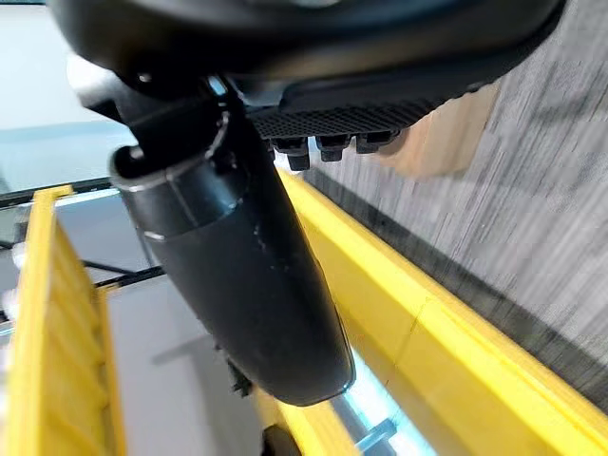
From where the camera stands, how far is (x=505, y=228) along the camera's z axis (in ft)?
2.33

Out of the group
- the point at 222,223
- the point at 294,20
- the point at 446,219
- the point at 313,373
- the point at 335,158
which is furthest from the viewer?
the point at 446,219

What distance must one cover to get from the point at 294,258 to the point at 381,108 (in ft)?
0.14

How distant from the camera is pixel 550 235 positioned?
0.63m

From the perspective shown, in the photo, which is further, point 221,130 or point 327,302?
point 327,302

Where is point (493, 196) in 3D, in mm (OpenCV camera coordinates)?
(469, -98, 715)

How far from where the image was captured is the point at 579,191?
570mm

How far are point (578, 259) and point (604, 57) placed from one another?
1.248 feet

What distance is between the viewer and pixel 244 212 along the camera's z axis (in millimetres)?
65

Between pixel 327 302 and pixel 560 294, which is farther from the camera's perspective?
pixel 560 294

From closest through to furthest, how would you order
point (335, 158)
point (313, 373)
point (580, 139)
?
point (313, 373) < point (335, 158) < point (580, 139)

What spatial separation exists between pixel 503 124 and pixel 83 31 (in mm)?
809

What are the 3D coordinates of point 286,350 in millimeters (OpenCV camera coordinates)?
(-5, 34, 85)

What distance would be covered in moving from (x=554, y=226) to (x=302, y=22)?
79.5cm

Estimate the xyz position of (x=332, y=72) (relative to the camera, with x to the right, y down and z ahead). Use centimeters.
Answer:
(0.5, -2.8, 5.0)

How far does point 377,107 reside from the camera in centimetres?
6.5

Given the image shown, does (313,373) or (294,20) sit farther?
(313,373)

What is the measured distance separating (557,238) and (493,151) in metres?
0.24

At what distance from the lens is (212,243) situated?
0.210 ft

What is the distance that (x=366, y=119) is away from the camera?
71 millimetres

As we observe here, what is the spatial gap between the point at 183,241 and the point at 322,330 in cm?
5.0

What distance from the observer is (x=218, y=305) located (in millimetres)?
75

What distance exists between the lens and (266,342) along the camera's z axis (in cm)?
8.3
